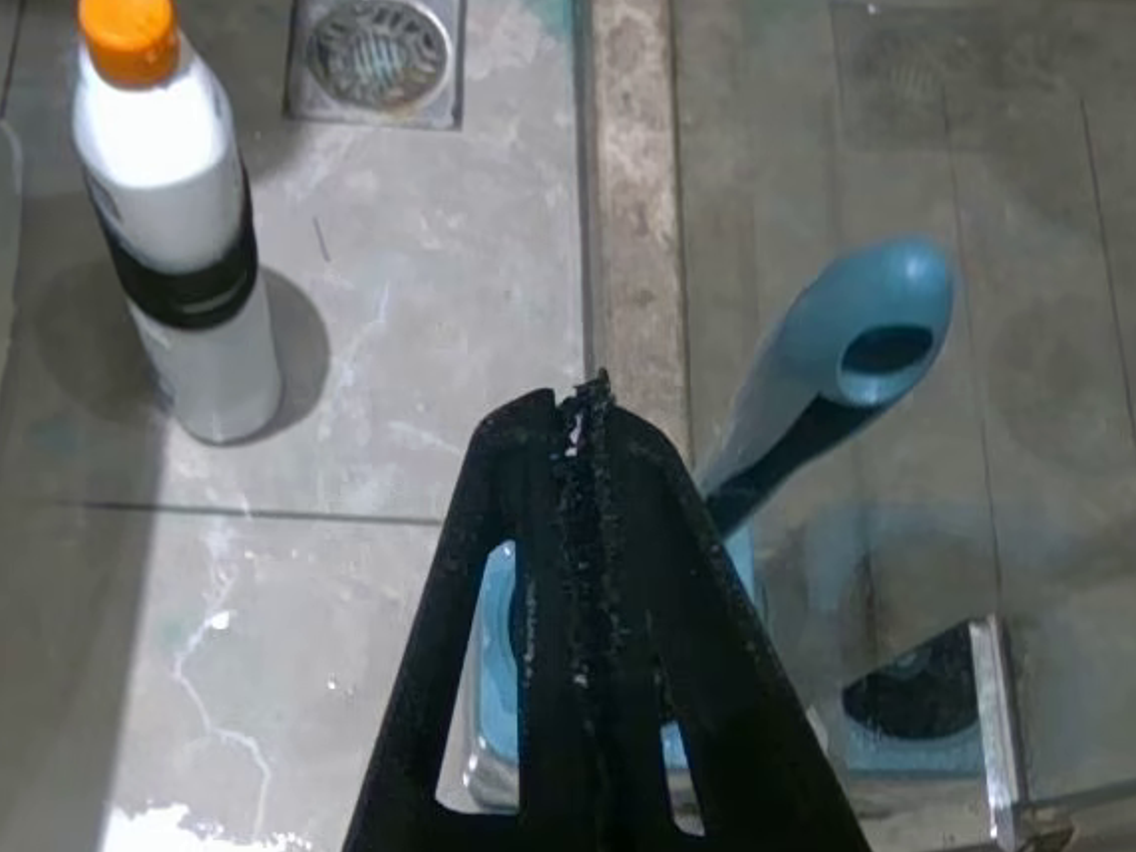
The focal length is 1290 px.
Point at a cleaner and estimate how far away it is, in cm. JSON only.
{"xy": [158, 146], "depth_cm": 44.9}
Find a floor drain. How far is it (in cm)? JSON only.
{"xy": [378, 26], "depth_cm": 75.7}
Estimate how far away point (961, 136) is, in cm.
74.7
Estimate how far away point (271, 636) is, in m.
0.636
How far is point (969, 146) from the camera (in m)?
0.745
